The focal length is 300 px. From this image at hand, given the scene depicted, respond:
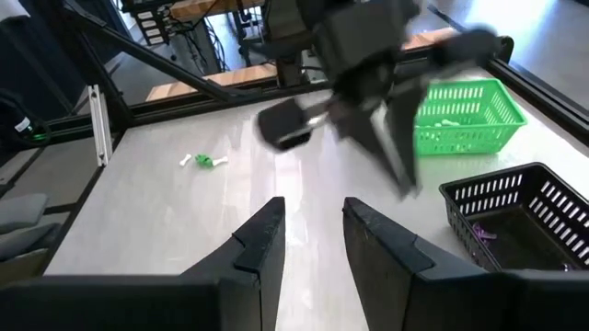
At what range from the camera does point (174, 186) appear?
46.2 centimetres

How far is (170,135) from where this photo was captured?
0.58 metres

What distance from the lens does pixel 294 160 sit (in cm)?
45.9

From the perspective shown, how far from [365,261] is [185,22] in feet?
5.67

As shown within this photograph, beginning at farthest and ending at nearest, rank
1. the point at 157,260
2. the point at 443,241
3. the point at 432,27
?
the point at 432,27, the point at 157,260, the point at 443,241

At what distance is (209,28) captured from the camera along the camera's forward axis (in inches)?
60.60

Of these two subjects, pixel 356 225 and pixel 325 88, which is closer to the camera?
pixel 356 225

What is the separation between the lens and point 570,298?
3.6 cm

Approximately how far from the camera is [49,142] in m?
0.65

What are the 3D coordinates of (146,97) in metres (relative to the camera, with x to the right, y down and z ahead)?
(-0.352, -0.155, 0.717)

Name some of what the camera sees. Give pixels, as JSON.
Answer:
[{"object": "black basket", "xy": [483, 233]}]

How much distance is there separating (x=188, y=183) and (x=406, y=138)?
1.141 ft

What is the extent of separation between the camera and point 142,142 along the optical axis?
575mm

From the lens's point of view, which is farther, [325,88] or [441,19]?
[441,19]

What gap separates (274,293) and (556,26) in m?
3.27

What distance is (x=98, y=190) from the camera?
0.49 meters

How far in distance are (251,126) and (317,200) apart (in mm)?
222

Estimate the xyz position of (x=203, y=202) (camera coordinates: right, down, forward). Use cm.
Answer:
(-12.7, 5.7, 42.6)
